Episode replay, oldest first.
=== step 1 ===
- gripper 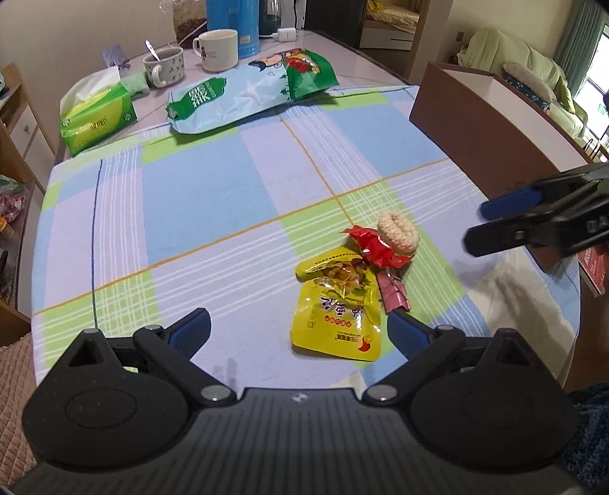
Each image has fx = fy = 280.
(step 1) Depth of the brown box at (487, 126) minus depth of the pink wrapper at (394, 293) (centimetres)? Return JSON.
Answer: {"estimate_cm": 5.9}
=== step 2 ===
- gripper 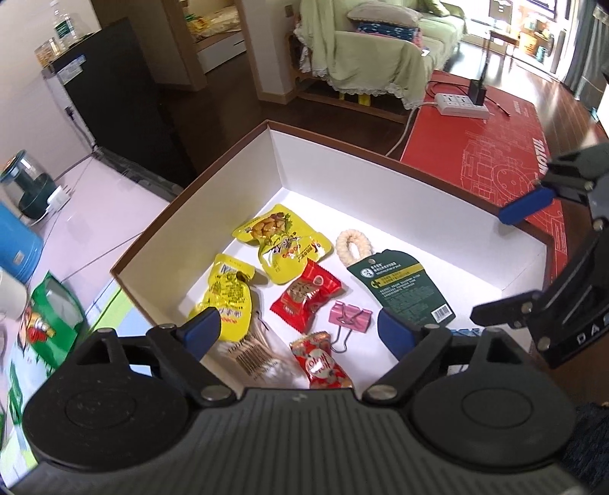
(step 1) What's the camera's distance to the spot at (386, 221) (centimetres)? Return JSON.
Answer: {"estimate_cm": 28.6}
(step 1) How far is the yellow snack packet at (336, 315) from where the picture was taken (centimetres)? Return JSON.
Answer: {"estimate_cm": 23.5}
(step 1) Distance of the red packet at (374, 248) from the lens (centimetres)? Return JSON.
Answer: {"estimate_cm": 25.5}
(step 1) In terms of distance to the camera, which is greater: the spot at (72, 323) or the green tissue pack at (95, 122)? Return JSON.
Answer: {"estimate": "green tissue pack at (95, 122)"}
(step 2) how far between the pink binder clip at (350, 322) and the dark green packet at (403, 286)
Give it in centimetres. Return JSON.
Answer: {"estimate_cm": 6.7}
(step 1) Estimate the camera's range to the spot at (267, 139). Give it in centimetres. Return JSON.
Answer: {"estimate_cm": 37.6}
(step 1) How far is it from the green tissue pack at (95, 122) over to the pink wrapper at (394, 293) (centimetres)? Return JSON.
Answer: {"estimate_cm": 49.5}
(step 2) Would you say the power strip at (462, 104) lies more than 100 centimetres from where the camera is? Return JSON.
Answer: {"estimate": false}
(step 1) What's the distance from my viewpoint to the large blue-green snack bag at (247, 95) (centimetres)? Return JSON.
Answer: {"estimate_cm": 38.3}
